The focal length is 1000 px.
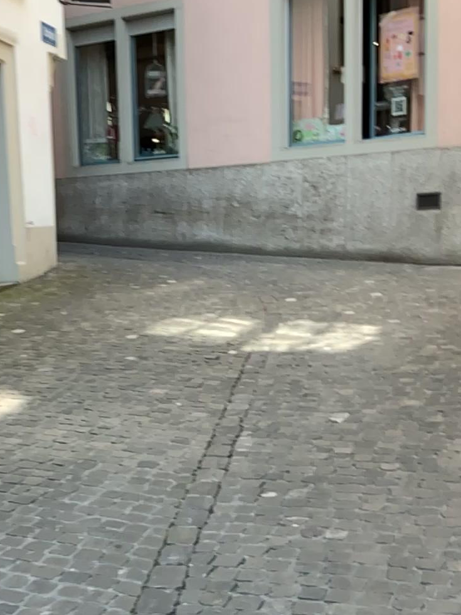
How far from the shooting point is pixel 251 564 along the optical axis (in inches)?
134

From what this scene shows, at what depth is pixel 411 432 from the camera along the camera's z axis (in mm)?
4796

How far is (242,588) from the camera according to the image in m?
3.22

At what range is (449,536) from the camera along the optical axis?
3.52 meters

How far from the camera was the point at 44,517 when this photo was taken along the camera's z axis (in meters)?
3.86

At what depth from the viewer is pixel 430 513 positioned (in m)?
3.76
